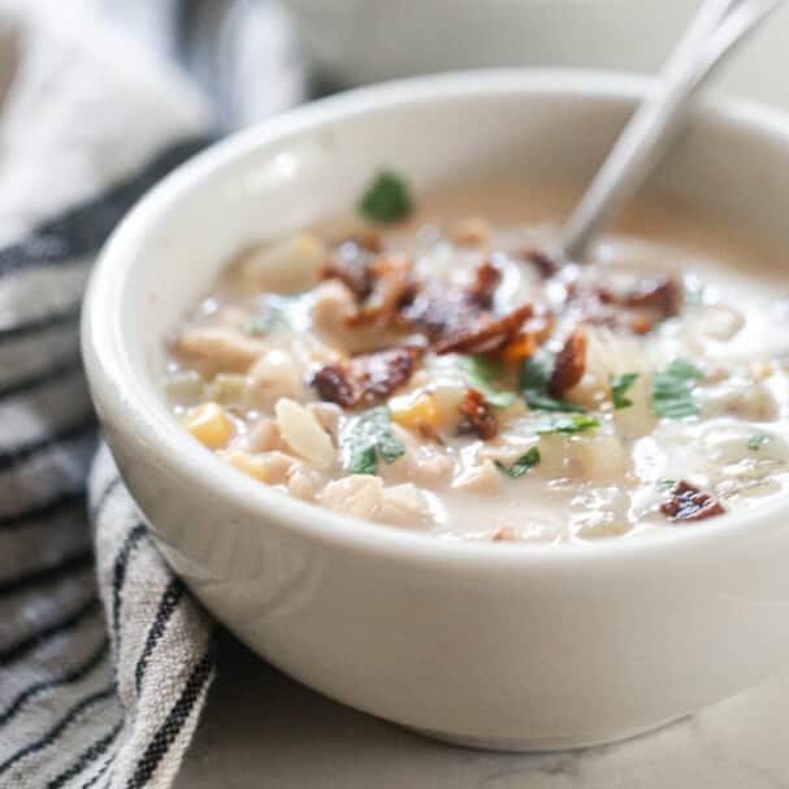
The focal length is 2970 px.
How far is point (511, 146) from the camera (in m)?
0.49
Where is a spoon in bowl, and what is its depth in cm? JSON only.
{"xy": [728, 22], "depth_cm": 49.8}
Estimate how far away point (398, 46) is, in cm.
54.7
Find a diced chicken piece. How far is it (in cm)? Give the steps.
Location: (377, 499)
Endpoints: (323, 490), (430, 511)
Size in pixels = sqrt((430 - 323)^2 + (511 - 490)^2) = 109 px
Real size: about 1.5 cm
Distance from the camera = focal length * real size / size in pixels = 2970 * 1.5 / 109 = 40.9 cm
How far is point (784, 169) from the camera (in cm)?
47.3
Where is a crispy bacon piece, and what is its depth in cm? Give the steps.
Location: (627, 304)
Endpoints: (569, 304), (680, 303)
Size in pixels = sqrt((680 - 569)^2 + (304 - 303)^2) = 111 px
Real size: about 1.7 cm
Distance from the camera = focal length * real size / size in pixels = 2970 * 1.7 / 111 = 45.5 cm
